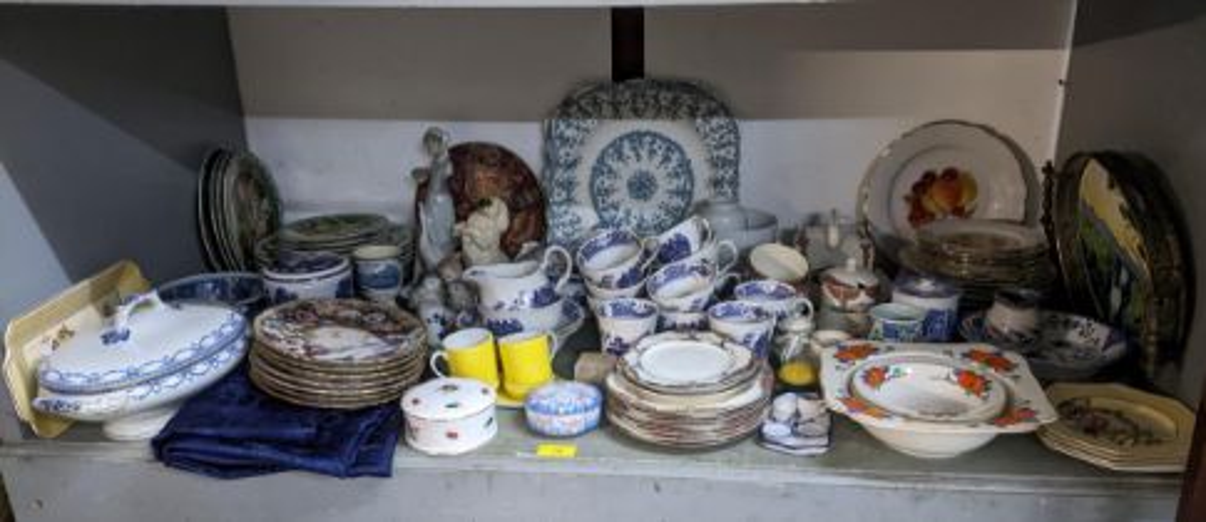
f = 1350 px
width of the blue and white decorative plate at column 637, row 157 in scene = 0.3 m
distant one of the decorative oval plate at column 1125, row 252, the blue and white decorative plate at column 637, row 157 = the blue and white decorative plate
the decorative oval plate at column 1125, row 252 longest dimension = 0.3 m
